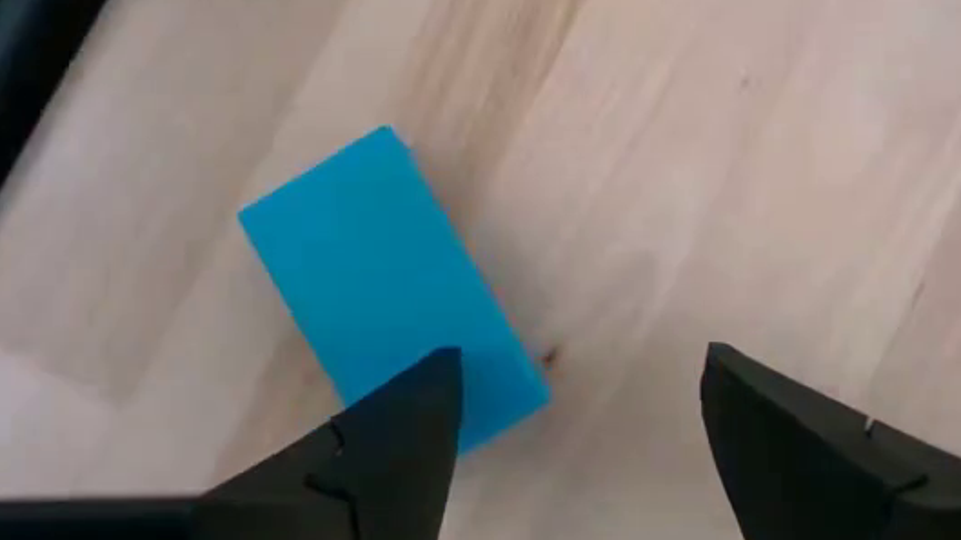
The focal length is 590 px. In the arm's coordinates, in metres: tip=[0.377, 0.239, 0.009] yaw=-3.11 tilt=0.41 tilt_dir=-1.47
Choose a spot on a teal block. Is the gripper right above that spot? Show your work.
Teal block: pixel (395, 286)
Where the gripper would land: (583, 362)
Gap right in the picture ≈ -0.037 m
Gap up in the picture ≈ 0.016 m
Picture right, in the arm's axes = (cos(yaw), sin(yaw)) = (cos(-3.11), sin(-3.11)) = (-1.000, -0.032)
Picture up, in the arm's axes = (-sin(yaw), cos(yaw)) = (0.032, -1.000)
Move = gap right × picture right + gap up × picture up = -0.037 × (-1.000, -0.032) + 0.016 × (0.032, -1.000) = (0.038, -0.015) m
New position = tip + move = (0.377, 0.239) + (0.038, -0.015) = (0.415, 0.224) m
Length of the move = √(0.038² + (-0.015)²) = 0.041 m
Lined up (within 0.02 m)? 0.041 ≥ 0.02, so no
